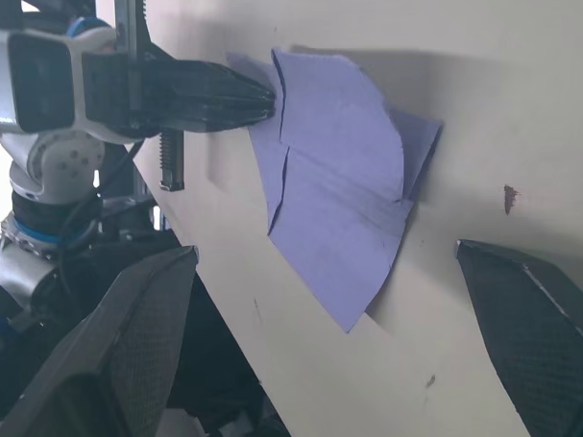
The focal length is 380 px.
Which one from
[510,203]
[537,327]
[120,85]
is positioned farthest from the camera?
[120,85]

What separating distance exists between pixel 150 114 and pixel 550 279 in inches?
7.33

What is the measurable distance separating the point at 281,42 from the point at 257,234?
98 millimetres

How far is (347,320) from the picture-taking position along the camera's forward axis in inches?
5.61

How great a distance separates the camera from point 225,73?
0.579 feet

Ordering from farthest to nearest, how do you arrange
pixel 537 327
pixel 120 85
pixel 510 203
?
pixel 120 85, pixel 510 203, pixel 537 327

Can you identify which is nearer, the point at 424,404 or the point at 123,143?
the point at 424,404

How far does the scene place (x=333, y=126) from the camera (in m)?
0.137

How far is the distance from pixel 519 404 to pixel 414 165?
0.214 ft

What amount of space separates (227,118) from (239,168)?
0.149ft

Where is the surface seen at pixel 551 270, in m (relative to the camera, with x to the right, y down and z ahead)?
(0.051, 0.010, 0.073)

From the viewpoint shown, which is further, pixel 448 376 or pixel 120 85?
pixel 120 85

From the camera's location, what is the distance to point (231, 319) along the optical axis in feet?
0.821

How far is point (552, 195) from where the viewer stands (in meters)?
0.086

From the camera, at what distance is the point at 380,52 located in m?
0.119

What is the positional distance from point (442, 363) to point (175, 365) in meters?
0.079

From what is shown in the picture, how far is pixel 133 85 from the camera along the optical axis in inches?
7.39

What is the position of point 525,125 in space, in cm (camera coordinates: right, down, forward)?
(5.6, -2.2, 8.8)

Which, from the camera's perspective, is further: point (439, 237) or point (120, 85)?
point (120, 85)

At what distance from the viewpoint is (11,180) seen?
27.5 centimetres

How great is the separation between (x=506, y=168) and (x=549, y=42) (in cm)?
2.9

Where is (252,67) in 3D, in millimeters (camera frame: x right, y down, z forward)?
(-20, -77, 192)

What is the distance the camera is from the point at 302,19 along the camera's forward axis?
0.157 m
